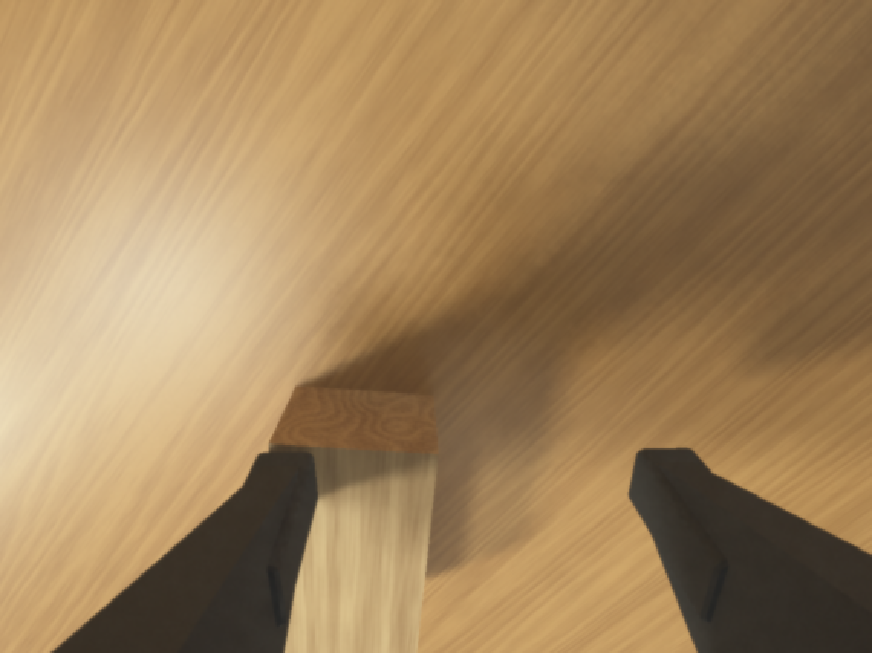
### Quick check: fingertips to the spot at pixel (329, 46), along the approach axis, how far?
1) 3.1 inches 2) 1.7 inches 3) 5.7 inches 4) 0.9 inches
4

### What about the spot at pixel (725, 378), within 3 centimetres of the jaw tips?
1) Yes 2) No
2

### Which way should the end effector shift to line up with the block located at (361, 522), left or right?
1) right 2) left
2

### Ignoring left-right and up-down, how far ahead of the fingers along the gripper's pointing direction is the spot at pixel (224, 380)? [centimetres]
2.3 centimetres

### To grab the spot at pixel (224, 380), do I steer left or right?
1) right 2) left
2

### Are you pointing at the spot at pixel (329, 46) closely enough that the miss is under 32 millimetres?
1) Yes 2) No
2

